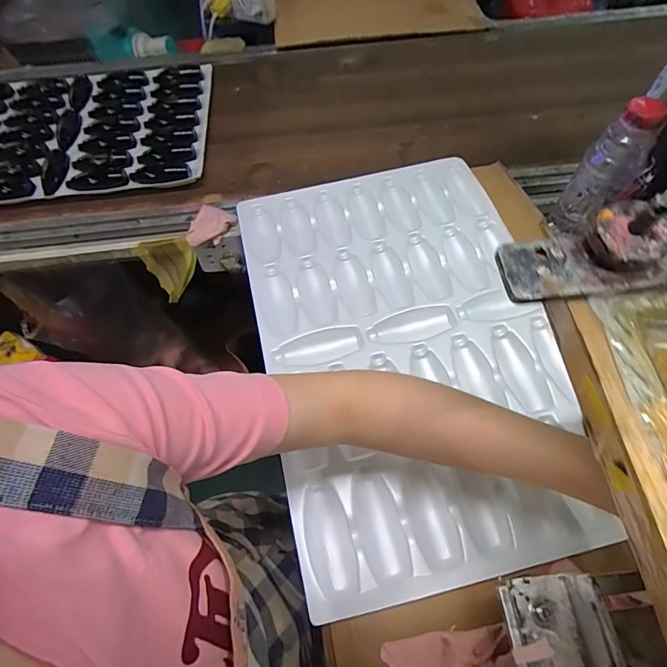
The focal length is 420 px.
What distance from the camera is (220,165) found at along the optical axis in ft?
2.548

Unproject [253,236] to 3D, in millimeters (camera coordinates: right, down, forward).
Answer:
(-114, -139, 607)

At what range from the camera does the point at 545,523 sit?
41.8 cm

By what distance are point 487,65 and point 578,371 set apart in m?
0.954

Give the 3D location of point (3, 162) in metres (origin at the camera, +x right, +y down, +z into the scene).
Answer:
(-0.609, -0.316, 0.785)

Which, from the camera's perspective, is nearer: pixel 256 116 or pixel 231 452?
pixel 231 452

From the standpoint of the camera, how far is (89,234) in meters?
0.734

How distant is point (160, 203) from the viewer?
0.745 metres

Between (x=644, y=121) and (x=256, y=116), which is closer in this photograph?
(x=644, y=121)

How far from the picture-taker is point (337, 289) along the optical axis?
55.5cm

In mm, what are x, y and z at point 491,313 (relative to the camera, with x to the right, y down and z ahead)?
(196, -24, 529)

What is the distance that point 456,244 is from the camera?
1.919ft

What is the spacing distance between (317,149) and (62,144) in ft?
1.616

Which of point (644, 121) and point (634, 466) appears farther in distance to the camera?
point (644, 121)

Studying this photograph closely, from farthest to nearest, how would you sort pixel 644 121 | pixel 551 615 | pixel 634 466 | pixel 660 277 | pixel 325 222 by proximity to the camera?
pixel 325 222 → pixel 644 121 → pixel 551 615 → pixel 660 277 → pixel 634 466

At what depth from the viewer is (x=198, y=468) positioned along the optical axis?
0.275m

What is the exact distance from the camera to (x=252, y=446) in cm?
28.2

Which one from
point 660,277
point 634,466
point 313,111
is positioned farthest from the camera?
point 313,111

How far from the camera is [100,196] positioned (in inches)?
29.93

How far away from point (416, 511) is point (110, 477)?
0.305 metres

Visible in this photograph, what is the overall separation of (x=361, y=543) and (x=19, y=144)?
3.051ft

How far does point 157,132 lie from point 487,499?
822mm

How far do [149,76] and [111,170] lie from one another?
0.944ft
